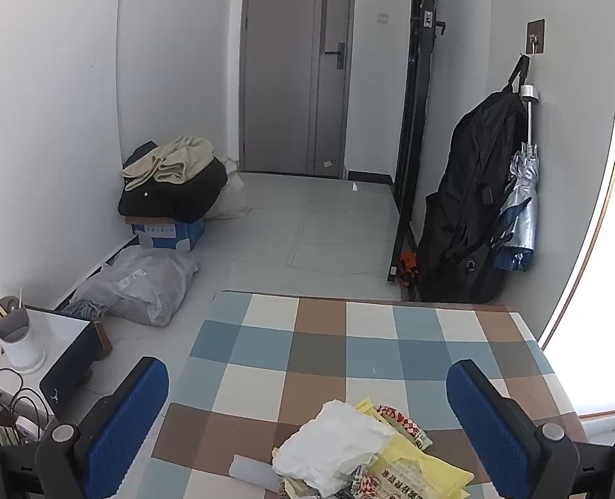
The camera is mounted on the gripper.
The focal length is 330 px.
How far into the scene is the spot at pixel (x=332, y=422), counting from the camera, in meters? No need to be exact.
It's 0.23 meters away.

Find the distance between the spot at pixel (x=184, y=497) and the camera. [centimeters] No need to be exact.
It's roughly 19 centimeters from the lens.

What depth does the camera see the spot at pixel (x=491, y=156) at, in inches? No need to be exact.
About 20 inches.

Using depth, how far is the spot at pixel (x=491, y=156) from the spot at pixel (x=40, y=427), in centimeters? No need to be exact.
105 centimeters or so.

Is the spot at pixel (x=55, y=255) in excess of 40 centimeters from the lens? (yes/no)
yes

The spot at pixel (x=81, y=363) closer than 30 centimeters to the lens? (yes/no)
no

